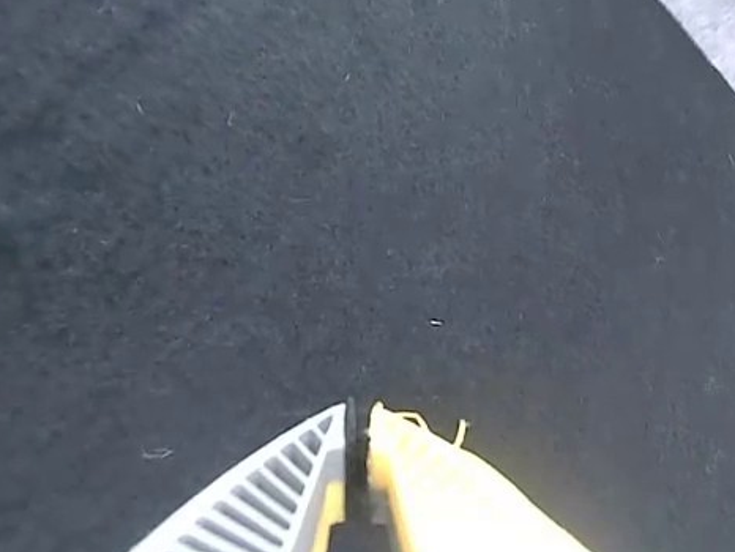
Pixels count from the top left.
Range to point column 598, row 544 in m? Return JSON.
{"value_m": 0.228}
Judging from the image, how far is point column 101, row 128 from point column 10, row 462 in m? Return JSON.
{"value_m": 0.080}
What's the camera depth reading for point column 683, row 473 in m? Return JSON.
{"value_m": 0.258}
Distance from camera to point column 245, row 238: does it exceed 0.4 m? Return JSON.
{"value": false}
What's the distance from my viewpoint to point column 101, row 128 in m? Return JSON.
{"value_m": 0.179}
